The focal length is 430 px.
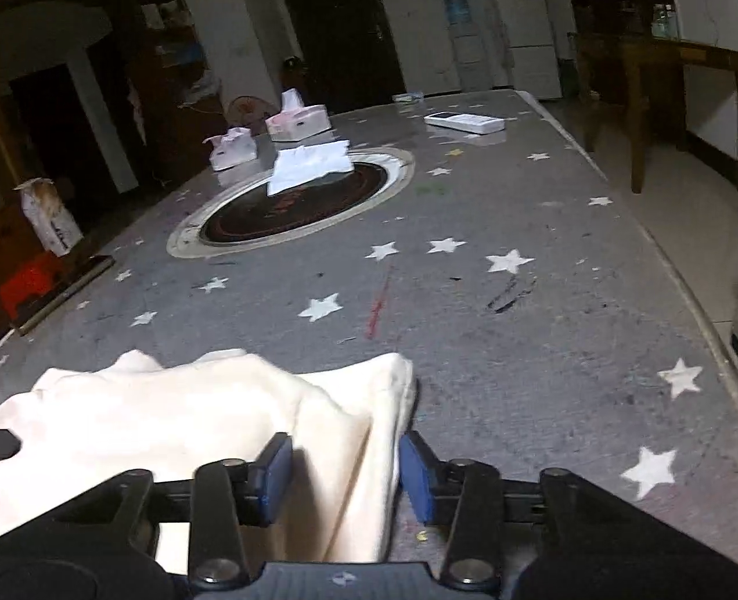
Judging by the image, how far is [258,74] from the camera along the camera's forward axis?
12.375 feet

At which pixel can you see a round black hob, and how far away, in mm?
(285, 211), 477 mm

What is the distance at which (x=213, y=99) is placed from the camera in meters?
3.787

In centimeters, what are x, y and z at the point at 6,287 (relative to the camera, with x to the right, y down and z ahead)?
(-170.0, -10.6, 150.8)

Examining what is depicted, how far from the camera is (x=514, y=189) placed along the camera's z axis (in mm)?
373

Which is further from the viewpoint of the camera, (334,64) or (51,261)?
(334,64)

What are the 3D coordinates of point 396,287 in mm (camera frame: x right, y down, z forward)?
(17, -8, 277)

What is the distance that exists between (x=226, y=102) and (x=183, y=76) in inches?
22.51

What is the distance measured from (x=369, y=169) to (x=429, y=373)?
38.3 cm

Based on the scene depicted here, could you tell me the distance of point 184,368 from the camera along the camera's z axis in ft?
0.676

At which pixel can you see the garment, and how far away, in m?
(169, 420), 0.170 m

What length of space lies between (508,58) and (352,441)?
461.4 centimetres

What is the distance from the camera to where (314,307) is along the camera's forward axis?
280 mm

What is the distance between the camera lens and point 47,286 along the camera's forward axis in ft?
5.211

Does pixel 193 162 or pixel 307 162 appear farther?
pixel 193 162

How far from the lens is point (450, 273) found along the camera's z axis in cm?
27.6

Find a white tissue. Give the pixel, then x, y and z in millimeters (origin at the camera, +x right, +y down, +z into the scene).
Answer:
(310,166), at (-81, -190, 591)

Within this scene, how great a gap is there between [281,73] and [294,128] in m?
3.887

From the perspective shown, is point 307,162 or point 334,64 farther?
point 334,64

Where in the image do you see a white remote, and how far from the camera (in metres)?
(465, 121), 0.584 metres

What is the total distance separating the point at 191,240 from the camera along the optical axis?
47.6 cm
